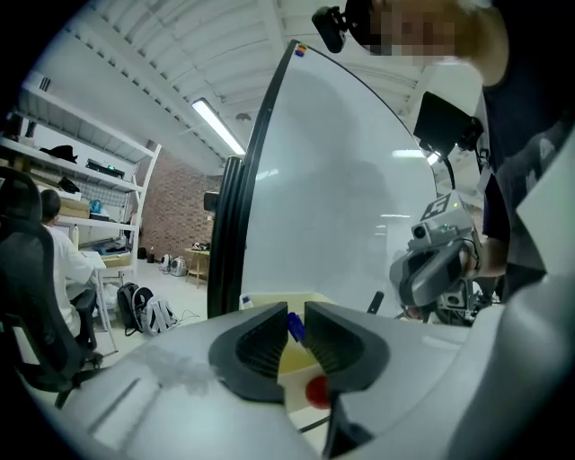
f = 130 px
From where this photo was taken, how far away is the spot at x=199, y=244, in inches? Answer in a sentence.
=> The distance between the lens and the spot at x=199, y=244 is 114.5 in.
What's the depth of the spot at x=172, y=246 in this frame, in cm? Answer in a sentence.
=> Relative to the camera, the spot at x=172, y=246 sits at a depth of 290.2 cm.
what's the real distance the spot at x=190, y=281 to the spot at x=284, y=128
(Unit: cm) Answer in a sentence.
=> From the spot at x=190, y=281 to the spot at x=284, y=128 it is 364.1 cm.
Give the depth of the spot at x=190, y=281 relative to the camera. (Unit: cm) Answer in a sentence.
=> In this image, the depth of the spot at x=190, y=281 is roughly 264.2 cm.
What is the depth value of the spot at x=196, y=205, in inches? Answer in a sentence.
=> In this image, the depth of the spot at x=196, y=205 is roughly 115.7 in.
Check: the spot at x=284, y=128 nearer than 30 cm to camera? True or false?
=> True.
